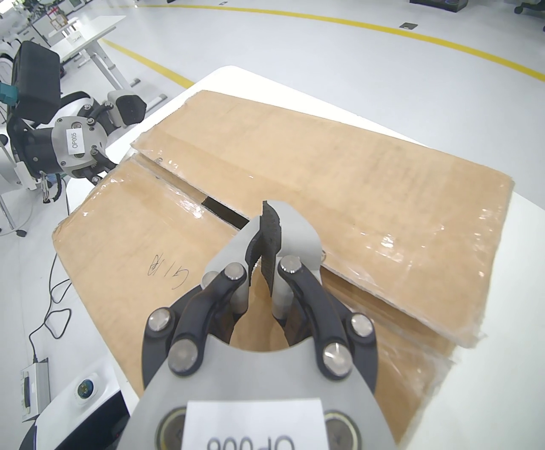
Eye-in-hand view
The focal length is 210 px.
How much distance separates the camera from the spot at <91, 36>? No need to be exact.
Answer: Roughly 126 cm from the viewpoint.
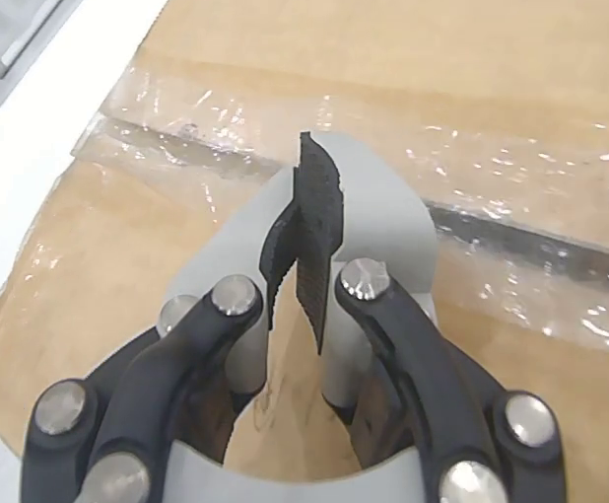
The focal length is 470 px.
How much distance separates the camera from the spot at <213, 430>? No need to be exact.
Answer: Roughly 9 cm from the viewpoint.
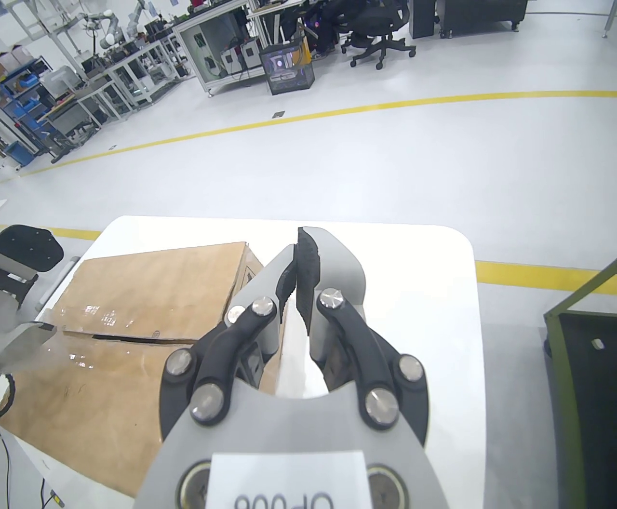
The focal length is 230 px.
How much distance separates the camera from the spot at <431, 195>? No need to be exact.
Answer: Roughly 122 cm from the viewpoint.
